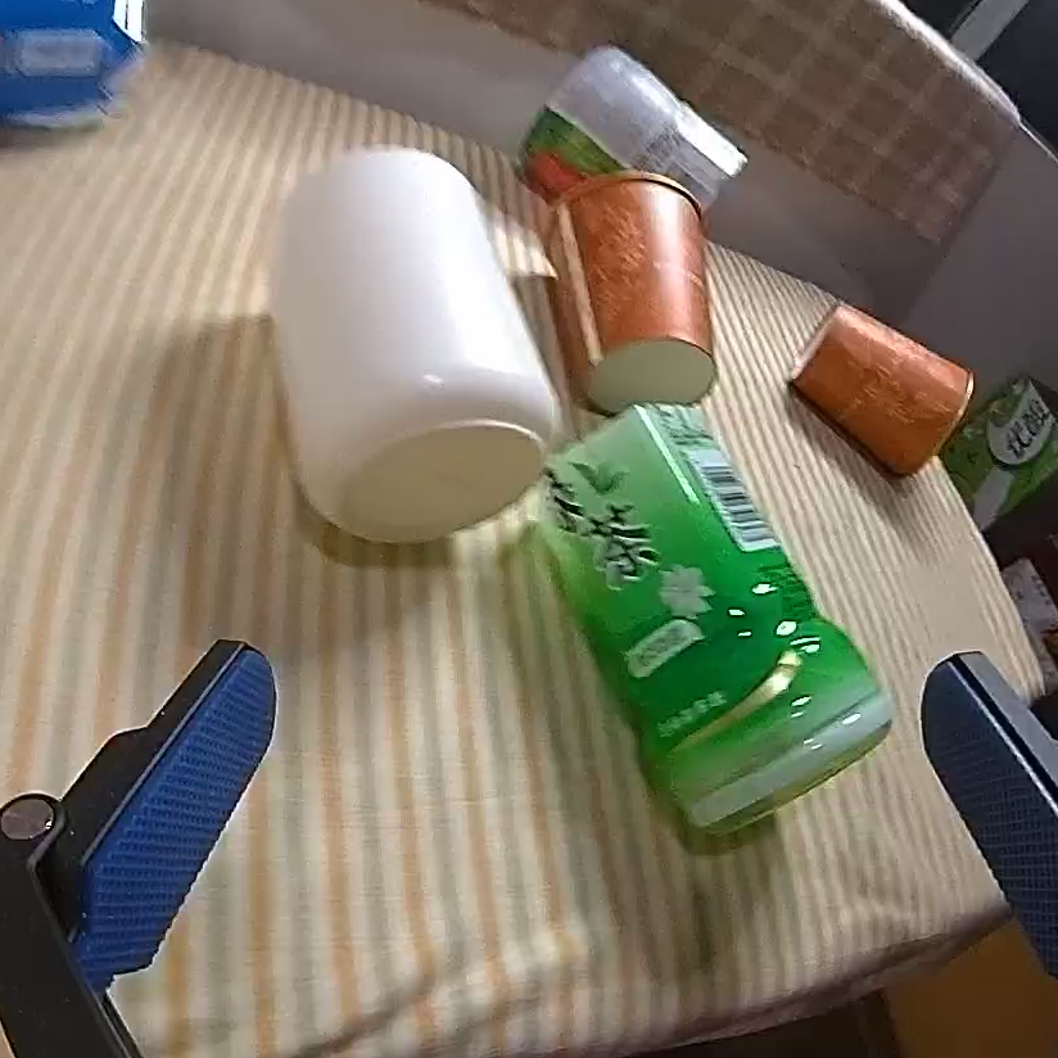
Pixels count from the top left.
(1) Taking the white cup @ (412, 375) as the fixed target, in which direction, right or left, must the green tea bottle travel within the frame?
(a) right (b) left
Solution: b
(2) Compared to the green tea bottle, which way vertically is the white cup @ (412, 375) in the image, down or up?
(a) up (b) down
Solution: a
(3) Is the green tea bottle slimmer than 1 inch?
(a) No (b) Yes
Solution: a
(4) Judging by the photo, is the orange cup @ (898, 398) more to the left or more to the right than the white cup @ (412, 375)?
(a) right (b) left
Solution: a
(5) Toward the white cup @ (412, 375): does the orange cup @ (898, 398) go closer to the camera or farther from the camera?
(a) farther (b) closer
Solution: b
(6) Look at the green tea bottle. Is the orange cup @ (898, 398) farther from the camera than that, or closer?
(a) farther (b) closer
Solution: a
(7) is the green tea bottle down or up from the orange cup @ (898, 398) in the frame
(a) up (b) down
Solution: b
